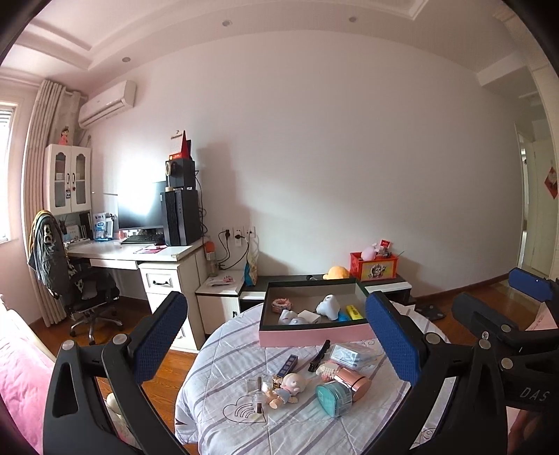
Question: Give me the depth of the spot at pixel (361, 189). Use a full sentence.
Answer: The camera is separated from the spot at pixel (361, 189) by 5.1 feet.

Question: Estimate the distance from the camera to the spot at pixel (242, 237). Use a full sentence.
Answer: Relative to the camera, the spot at pixel (242, 237) sits at a depth of 5.3 feet.

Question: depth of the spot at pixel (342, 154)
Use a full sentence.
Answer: The camera depth at the spot at pixel (342, 154) is 5.0 feet.

